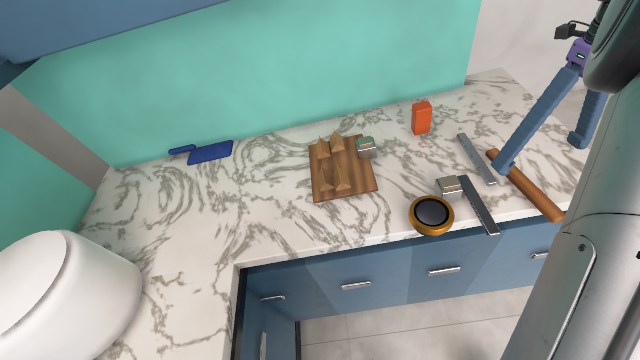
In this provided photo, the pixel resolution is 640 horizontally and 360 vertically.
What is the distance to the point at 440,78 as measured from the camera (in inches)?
43.85

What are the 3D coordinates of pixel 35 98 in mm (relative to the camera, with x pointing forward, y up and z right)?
(1028, 314, -1096)

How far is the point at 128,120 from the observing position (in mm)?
1138

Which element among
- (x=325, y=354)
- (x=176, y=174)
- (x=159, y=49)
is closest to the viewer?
(x=159, y=49)

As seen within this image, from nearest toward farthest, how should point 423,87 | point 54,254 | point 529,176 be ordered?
1. point 54,254
2. point 529,176
3. point 423,87

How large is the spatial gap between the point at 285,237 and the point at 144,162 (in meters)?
0.92

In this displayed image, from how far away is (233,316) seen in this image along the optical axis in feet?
2.62

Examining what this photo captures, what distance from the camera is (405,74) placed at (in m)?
1.09

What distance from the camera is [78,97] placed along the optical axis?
104.0 centimetres

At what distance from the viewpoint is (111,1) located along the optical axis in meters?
0.69

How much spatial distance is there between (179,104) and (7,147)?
0.59 meters

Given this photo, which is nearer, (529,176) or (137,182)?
(529,176)

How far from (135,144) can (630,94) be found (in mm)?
1502

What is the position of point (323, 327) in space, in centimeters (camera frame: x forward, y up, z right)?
(153.9, -85.0, 2.0)

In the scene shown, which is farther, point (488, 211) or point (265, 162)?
point (265, 162)

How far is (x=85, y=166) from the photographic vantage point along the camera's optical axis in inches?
58.70

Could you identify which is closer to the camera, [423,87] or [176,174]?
[423,87]

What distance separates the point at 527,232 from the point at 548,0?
171.9 centimetres

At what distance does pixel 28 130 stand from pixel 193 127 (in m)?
0.81

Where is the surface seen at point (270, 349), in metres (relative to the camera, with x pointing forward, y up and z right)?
(1.090, -0.692, -0.202)

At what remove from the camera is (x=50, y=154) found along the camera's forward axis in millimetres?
1327

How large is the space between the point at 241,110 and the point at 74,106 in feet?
2.13

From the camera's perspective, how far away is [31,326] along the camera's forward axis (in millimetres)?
607
